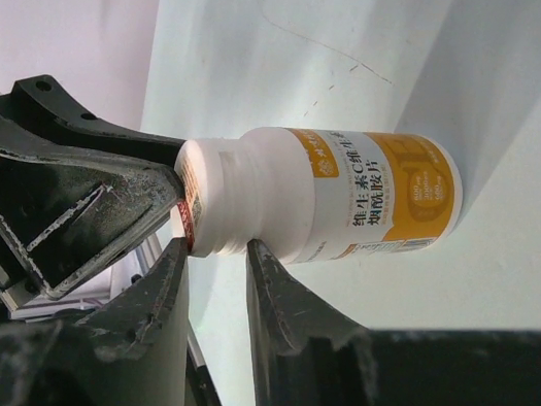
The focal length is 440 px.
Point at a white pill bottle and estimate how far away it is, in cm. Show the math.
Pixel: (335, 194)
Edges: (314, 260), (320, 130)
Size in the image = sqrt((320 - 314)^2 + (260 - 130)^2) = 130 px
True size ≈ 4.7 cm
Distance = focal length * true size / size in the image = 440 * 4.7 / 130 = 15.9 cm
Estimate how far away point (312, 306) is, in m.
0.088
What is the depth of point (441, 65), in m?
0.179
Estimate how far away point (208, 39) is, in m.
0.394
